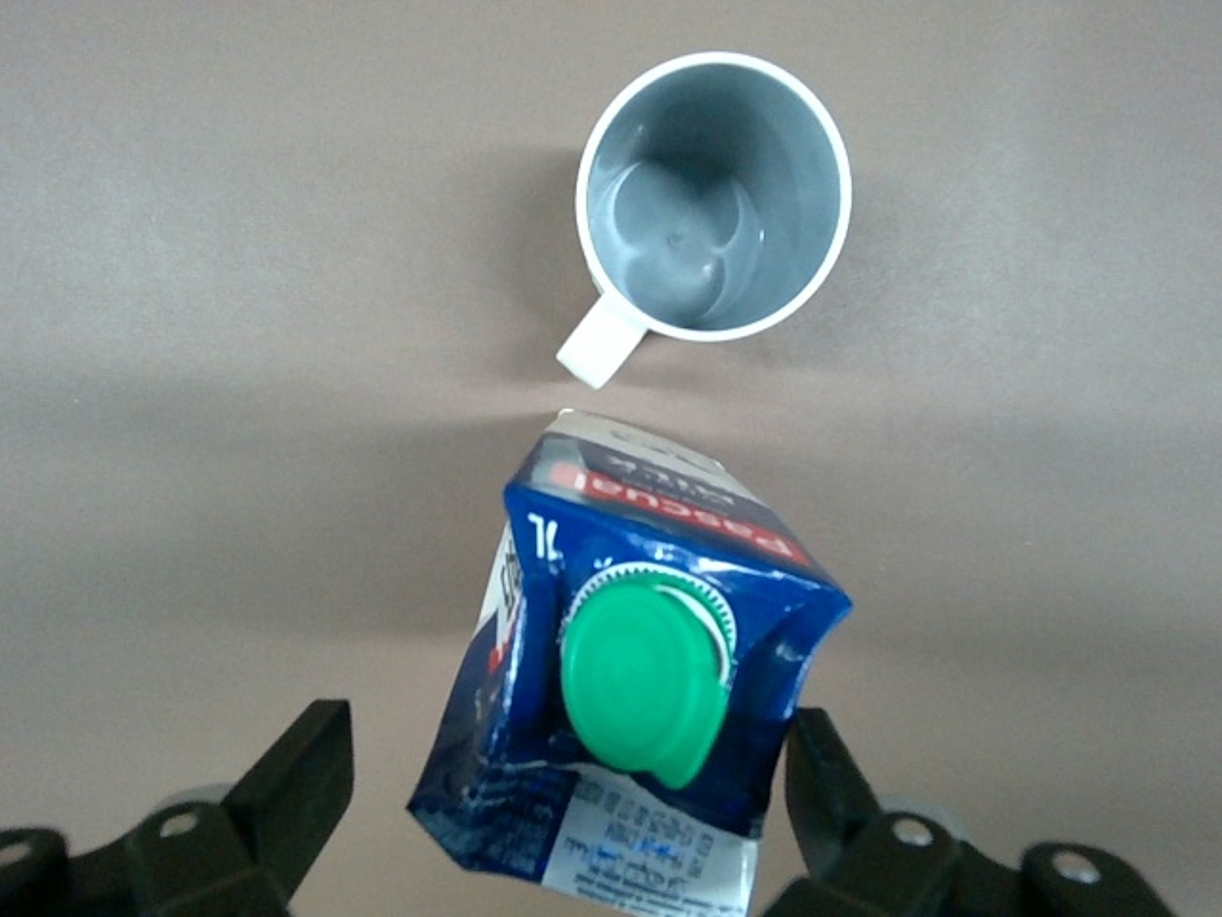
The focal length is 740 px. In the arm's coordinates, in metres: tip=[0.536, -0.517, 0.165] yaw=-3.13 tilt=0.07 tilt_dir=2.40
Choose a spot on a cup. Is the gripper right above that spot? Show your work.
Cup: pixel (715, 186)
Spot straight below the gripper: (570, 746)
Error right in the picture: about 0.061 m
Error up in the picture: about 0.156 m
Picture right, in the arm's axes = (cos(yaw), sin(yaw)) = (cos(-3.13), sin(-3.13)) = (-1.000, -0.012)
Picture up, in the arm's axes = (-sin(yaw), cos(yaw)) = (0.012, -1.000)
Move = error right * picture right + error up * picture up = 0.061 * (-1.000, -0.012) + 0.156 * (0.012, -1.000) = (-0.059, -0.157) m
Goal = tip + move = (0.536, -0.517) + (-0.059, -0.157) = (0.477, -0.674) m
Distance to move = sqrt((-0.059)^2 + (-0.157)^2) = 0.168 m
Lined up (within 0.02 m)? 0.168 >= 0.02, so no
